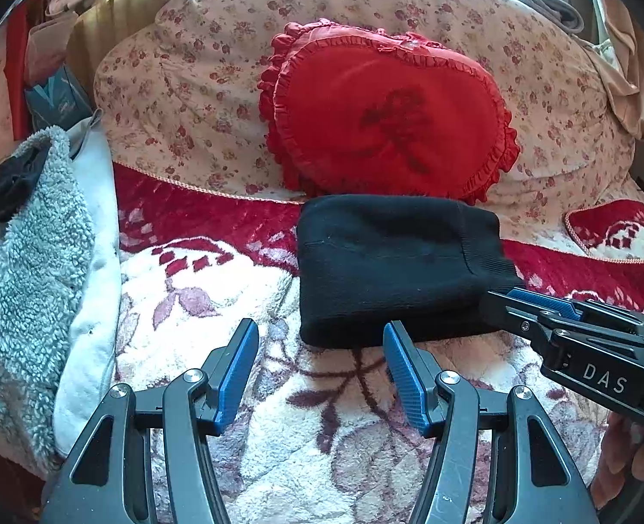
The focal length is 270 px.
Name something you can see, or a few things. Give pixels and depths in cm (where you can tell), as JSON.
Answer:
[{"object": "floral quilt", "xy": [186, 110], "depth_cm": 42.5}, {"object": "black pants", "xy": [384, 269], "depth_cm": 20.1}, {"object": "red heart-shaped cushion", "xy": [388, 118], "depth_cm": 31.9}, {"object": "grey fleece garment", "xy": [26, 257]}, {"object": "floral blanket", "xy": [323, 446], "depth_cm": 15.6}]

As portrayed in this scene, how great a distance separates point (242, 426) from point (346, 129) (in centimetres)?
35.9

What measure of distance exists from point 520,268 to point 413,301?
218 mm

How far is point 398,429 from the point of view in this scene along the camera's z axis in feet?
0.531

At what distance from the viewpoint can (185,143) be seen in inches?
17.50

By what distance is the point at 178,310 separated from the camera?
0.232m

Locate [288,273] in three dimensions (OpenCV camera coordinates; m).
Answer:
(-0.032, 0.011, 0.252)

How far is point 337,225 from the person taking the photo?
0.228 metres

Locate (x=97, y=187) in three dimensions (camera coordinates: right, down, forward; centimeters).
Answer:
(-32.8, -11.0, 27.3)

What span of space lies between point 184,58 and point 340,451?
0.730 meters

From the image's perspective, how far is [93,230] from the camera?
0.800 ft

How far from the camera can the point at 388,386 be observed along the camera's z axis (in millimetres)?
185

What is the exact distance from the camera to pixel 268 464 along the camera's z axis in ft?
0.477

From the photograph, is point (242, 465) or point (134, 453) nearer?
point (134, 453)

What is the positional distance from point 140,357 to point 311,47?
17.08 inches

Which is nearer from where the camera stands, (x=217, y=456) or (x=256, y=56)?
(x=217, y=456)

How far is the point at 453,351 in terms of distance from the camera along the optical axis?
20.2 centimetres

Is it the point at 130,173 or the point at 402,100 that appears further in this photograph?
the point at 130,173
